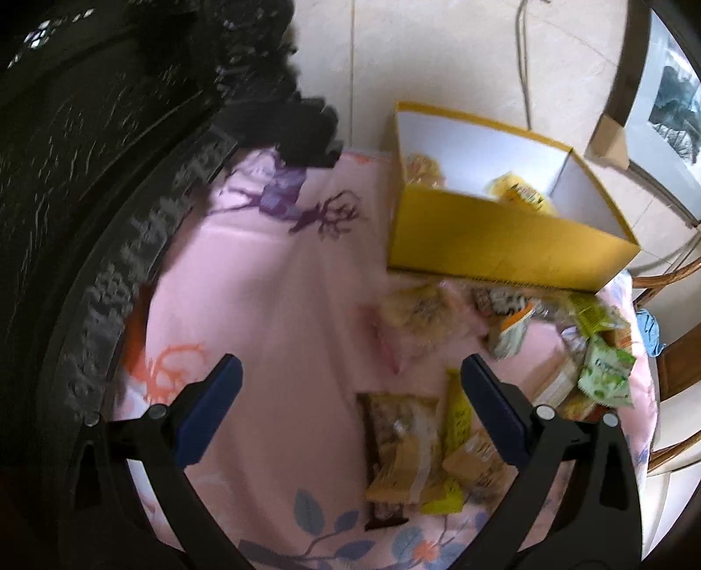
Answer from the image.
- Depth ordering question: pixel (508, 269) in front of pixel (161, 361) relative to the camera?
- No.
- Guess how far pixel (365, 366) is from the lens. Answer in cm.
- Its depth is about 23.5 centimetres.
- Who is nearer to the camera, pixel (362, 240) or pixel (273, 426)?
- Pixel (273, 426) is closest.
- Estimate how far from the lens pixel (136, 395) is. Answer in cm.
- 19.7 centimetres, roughly.
